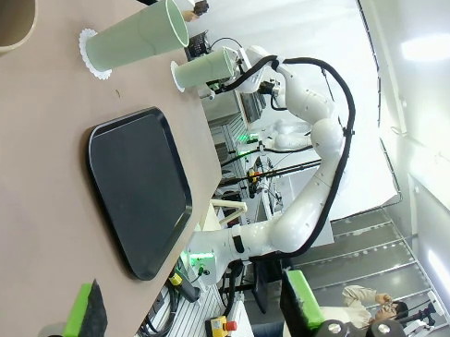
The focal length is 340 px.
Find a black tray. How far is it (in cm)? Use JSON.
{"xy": [140, 186], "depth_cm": 59.6}
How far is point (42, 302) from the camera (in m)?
0.317
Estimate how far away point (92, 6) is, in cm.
56.4
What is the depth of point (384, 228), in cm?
422.3
